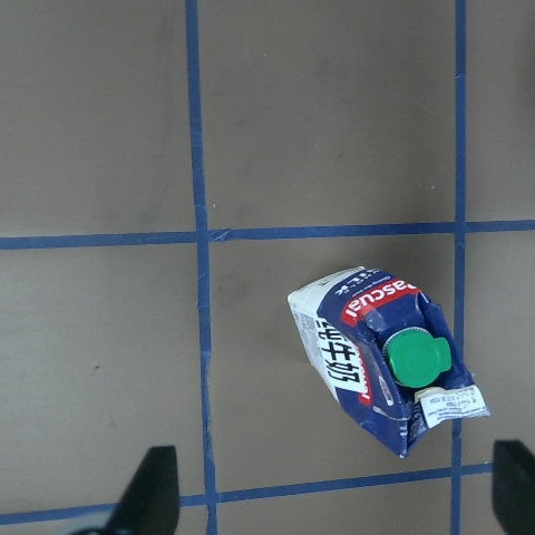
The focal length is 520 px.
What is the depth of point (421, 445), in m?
0.503
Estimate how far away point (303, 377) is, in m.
0.478
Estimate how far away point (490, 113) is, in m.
0.477
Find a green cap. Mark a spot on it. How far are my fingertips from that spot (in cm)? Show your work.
Where the fingertips would meet: pixel (331, 454), depth ~ 16.0 cm
Green cap: pixel (418, 357), depth ~ 28.9 cm
Forward = object depth - fingertip depth = 28.9 - 16.0 = 12.9 cm
Right of the fingertips ~ 5.8 cm
Down from the fingertips ~ -0.8 cm
Straight-line distance = sqrt(forward**2 + right**2 + down**2) = sqrt(12.9**2 + 5.8**2 + (-0.8)**2) = 14.2 cm
